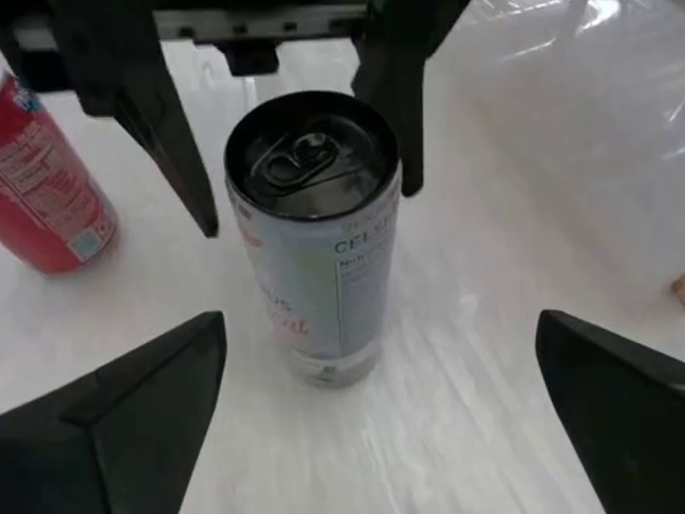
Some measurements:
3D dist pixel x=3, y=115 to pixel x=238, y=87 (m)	0.215
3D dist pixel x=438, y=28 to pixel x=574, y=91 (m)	0.266
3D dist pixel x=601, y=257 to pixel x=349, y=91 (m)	0.234
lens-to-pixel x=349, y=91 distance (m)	0.401
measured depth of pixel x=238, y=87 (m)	0.408
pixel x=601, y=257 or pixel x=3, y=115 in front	pixel x=3, y=115
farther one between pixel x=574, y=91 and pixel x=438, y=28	pixel x=574, y=91
